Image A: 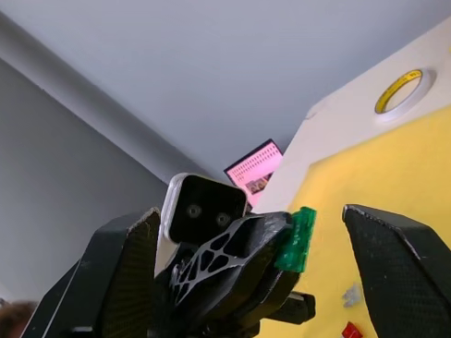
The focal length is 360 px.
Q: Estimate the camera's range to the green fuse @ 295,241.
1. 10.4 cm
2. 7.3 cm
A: 1
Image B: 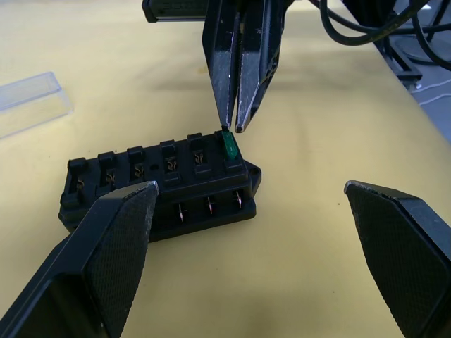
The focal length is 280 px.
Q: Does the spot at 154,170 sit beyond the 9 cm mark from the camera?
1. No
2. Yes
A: 2
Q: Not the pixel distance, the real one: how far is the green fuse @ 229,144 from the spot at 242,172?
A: 1.6 cm.
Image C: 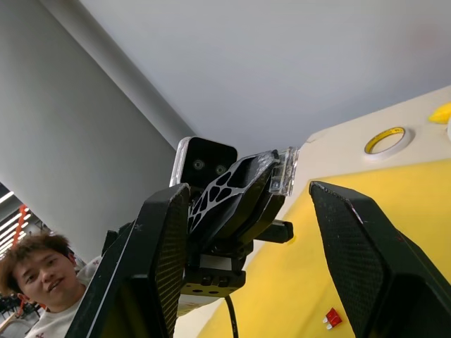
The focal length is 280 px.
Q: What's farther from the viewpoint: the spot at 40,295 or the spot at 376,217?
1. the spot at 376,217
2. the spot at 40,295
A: 2
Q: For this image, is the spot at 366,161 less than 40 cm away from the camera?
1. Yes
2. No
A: 2
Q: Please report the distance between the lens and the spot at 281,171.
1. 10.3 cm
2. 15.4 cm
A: 1
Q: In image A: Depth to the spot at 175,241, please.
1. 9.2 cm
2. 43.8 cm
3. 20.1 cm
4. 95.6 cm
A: 3
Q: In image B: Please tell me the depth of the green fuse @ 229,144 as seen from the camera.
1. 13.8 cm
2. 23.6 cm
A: 1
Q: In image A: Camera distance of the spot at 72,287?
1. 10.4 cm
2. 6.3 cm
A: 2
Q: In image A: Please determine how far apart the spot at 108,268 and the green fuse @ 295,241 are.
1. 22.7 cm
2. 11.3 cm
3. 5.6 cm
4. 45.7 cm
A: 3
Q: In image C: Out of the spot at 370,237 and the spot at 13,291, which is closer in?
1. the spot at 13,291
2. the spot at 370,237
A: 2
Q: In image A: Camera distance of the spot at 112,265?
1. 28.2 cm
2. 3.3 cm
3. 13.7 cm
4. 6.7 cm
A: 4
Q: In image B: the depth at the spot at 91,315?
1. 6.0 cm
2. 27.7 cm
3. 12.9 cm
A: 1
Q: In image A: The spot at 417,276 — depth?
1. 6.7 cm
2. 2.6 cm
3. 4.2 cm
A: 1
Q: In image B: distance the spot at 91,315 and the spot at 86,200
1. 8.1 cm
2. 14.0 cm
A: 1
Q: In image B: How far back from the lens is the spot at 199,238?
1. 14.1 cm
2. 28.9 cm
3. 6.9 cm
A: 1
